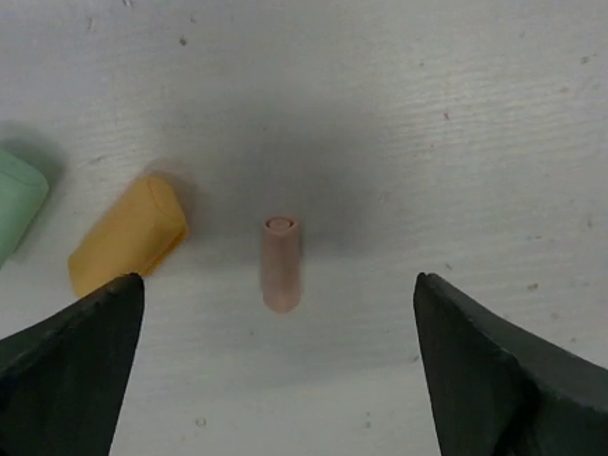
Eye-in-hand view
Could you tell me how far apart the point at (x=135, y=141) and the point at (x=301, y=430) really are? Roughly is fine.

130 millimeters

Could you tell me how far apart the point at (x=470, y=351) and the point at (x=447, y=138) really are? Roughly is fine.

84 millimeters

Could you tell me how far apart the point at (x=273, y=289) and the point at (x=59, y=156) really are? Roughly is fine.

81 millimeters

Which of the point at (x=447, y=138) and the point at (x=301, y=430) is at the front, depth-wise?

the point at (x=447, y=138)

Looking at this photo, is the point at (x=135, y=141) or the point at (x=470, y=351) farther from where the picture was taken?

the point at (x=135, y=141)

